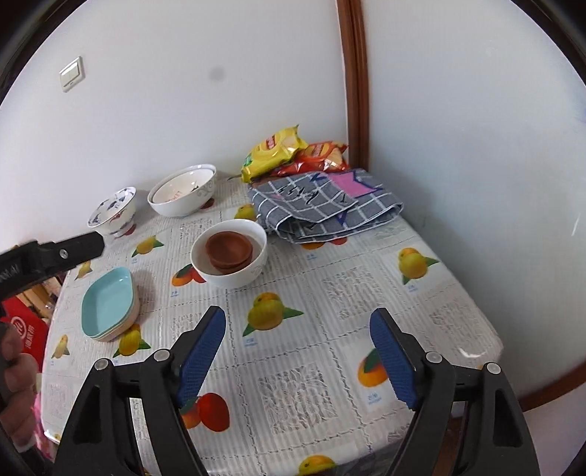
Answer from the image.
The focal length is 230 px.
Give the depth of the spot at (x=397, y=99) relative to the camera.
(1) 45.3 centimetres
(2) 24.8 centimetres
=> (1) 45.3 centimetres
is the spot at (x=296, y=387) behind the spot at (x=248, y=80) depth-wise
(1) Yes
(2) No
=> (2) No
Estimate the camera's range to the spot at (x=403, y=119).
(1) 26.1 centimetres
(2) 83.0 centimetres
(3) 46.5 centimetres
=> (3) 46.5 centimetres
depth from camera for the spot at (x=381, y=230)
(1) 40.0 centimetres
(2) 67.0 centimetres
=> (1) 40.0 centimetres
